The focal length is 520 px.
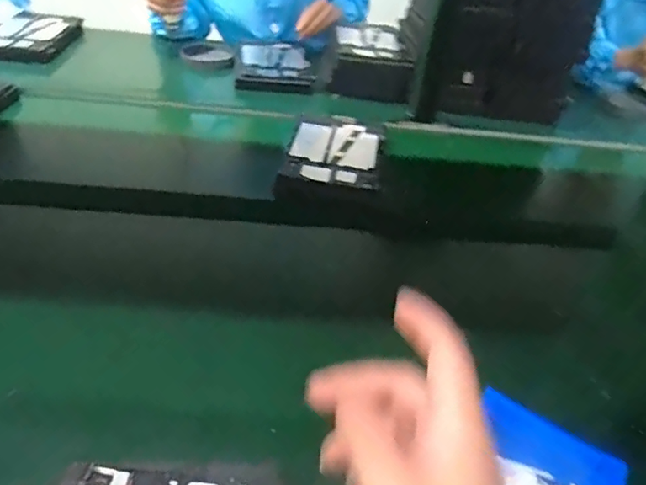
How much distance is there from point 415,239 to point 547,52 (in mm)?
544

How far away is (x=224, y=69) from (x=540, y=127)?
2.190 ft

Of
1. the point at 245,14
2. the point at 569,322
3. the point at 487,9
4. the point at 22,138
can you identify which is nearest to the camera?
the point at 569,322

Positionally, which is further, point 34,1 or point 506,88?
point 34,1

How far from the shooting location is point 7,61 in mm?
1044

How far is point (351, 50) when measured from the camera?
104.1 cm

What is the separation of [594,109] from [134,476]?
1045mm

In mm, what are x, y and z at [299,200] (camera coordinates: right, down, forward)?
(-33, -58, 729)

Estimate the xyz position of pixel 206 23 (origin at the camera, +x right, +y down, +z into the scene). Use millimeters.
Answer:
(-286, -537, 1286)

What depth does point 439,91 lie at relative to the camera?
1022mm

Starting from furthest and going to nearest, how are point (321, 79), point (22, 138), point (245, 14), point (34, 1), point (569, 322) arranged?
1. point (34, 1)
2. point (245, 14)
3. point (321, 79)
4. point (22, 138)
5. point (569, 322)

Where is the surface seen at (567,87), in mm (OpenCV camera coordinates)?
(483, -307, 1038)

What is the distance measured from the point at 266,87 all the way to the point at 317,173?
36.7 cm

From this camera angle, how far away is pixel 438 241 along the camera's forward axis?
71.9 centimetres

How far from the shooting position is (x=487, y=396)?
39.8 cm

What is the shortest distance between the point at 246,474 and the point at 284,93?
80.9 centimetres

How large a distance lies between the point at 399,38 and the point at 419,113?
23.2cm

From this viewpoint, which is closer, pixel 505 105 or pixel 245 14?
pixel 505 105

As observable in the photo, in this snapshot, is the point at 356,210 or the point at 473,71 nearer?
the point at 356,210

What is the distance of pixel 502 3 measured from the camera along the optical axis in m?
0.936

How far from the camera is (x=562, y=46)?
38.91 inches

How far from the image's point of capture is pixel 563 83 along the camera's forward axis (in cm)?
103.4

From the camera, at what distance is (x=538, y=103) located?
1060 mm
